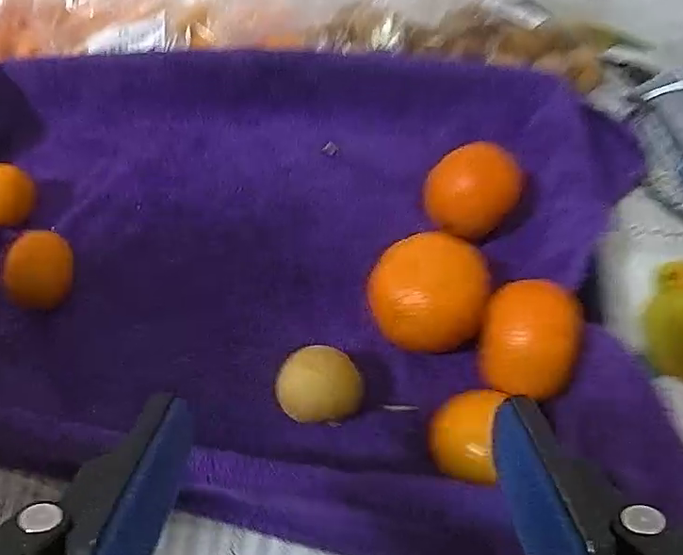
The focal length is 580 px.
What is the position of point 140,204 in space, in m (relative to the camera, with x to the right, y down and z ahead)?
(-0.094, -0.034, 0.261)

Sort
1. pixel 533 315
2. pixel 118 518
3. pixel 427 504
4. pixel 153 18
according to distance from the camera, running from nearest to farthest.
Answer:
pixel 118 518 → pixel 427 504 → pixel 533 315 → pixel 153 18

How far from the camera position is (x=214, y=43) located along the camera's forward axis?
28.8 centimetres

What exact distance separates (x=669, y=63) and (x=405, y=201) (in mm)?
210

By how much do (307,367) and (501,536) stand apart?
0.081 meters

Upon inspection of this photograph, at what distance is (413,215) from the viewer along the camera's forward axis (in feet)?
0.815

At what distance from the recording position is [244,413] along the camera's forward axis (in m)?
0.199

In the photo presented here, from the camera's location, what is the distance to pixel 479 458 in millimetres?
160

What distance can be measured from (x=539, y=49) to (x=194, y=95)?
18.8 centimetres

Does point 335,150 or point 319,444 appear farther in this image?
point 335,150

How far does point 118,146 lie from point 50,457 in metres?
0.180

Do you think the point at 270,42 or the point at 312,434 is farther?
the point at 270,42

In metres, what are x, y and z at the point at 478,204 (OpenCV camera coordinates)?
(0.052, -0.028, 0.214)

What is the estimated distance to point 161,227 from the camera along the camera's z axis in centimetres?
25.1

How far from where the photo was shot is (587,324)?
0.599ft

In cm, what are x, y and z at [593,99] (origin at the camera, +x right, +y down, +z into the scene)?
(13.9, -9.7, 29.0)

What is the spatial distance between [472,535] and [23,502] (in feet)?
0.520

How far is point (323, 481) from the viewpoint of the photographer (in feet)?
0.500

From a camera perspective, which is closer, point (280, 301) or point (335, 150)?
point (280, 301)

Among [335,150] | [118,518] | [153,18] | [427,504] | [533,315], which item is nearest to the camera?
[118,518]

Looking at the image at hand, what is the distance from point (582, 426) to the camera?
161mm

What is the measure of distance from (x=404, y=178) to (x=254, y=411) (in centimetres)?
12.7

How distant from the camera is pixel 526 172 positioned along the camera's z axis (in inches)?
9.61
